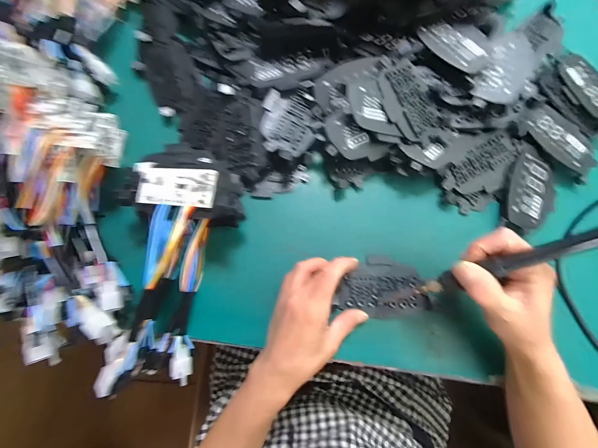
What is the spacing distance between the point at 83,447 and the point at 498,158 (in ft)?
3.85

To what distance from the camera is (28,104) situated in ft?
0.92

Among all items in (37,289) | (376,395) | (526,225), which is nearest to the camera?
(37,289)

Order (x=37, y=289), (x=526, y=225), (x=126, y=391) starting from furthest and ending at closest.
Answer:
1. (x=126, y=391)
2. (x=526, y=225)
3. (x=37, y=289)

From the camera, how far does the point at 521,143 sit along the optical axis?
1.087 ft

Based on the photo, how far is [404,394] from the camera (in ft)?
1.34

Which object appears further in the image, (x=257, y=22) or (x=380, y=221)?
(x=257, y=22)

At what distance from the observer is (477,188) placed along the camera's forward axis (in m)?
0.33

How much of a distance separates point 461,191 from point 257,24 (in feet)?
1.11

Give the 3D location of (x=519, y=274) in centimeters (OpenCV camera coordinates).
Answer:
(18.0, 4.1, 21.8)

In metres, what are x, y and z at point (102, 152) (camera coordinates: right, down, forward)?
(-0.215, -0.078, 0.292)

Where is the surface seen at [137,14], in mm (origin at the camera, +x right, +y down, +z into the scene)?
(-249, -323, 412)

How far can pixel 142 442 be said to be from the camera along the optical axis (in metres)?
0.86

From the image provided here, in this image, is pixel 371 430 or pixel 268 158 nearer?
pixel 268 158

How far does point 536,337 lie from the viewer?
226mm

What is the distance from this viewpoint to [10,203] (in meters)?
0.26

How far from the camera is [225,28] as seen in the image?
351mm

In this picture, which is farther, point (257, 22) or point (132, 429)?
point (132, 429)

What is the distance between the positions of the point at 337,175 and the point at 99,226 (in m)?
0.29

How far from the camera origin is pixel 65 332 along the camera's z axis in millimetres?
256

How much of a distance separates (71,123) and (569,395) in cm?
53.8

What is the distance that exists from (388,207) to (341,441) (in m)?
0.30

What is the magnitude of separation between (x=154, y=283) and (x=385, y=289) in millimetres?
242
